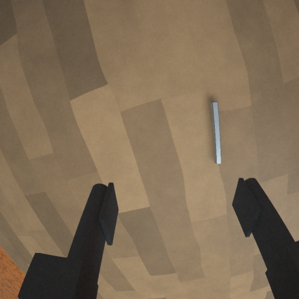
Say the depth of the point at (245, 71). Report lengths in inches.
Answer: About 6.2 in from the camera.
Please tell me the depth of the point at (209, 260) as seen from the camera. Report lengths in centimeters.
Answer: Its depth is about 25.1 cm.
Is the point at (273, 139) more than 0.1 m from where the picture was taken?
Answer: Yes.
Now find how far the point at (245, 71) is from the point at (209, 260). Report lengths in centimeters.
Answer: Just about 25.9 cm.
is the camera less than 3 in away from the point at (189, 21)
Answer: No.
